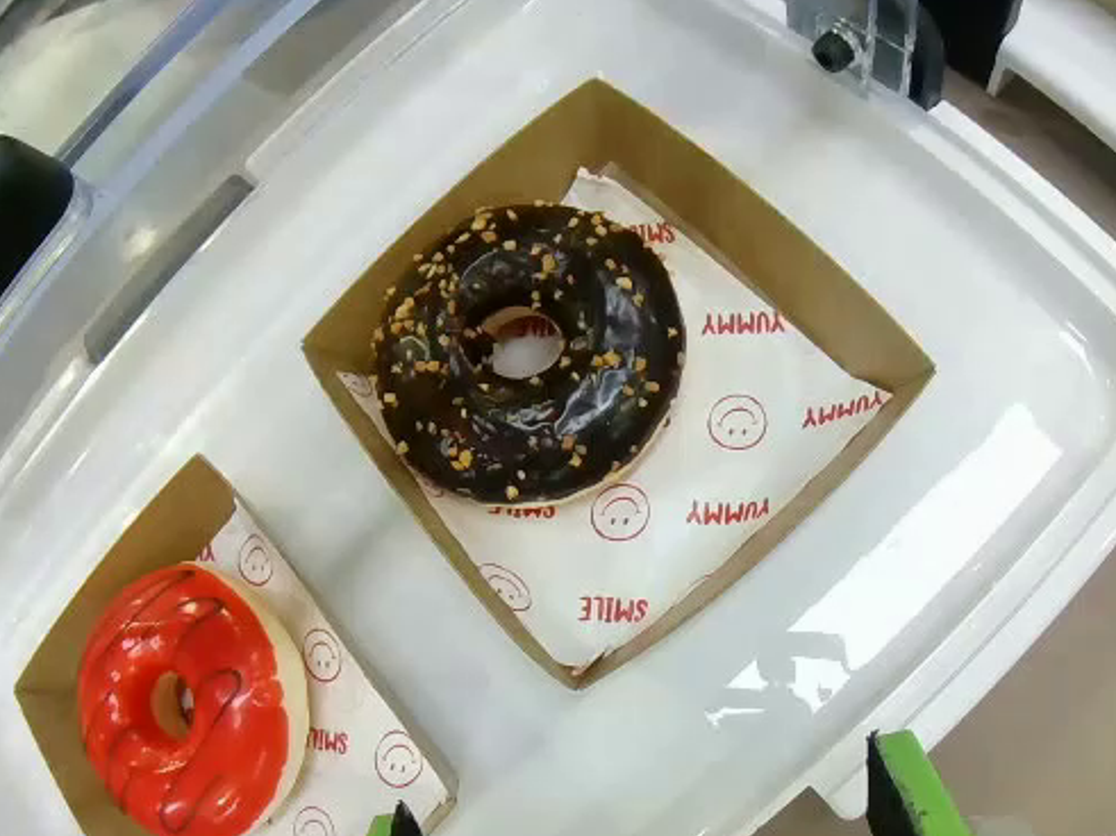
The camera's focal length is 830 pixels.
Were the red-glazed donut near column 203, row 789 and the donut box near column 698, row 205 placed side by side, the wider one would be the donut box.
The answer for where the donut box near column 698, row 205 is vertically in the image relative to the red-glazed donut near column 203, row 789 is up.
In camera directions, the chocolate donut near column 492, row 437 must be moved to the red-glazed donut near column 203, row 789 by 4 inches left, 4 inches down and 0 inches forward.
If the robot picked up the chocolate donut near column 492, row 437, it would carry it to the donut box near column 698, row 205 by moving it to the right in the frame.
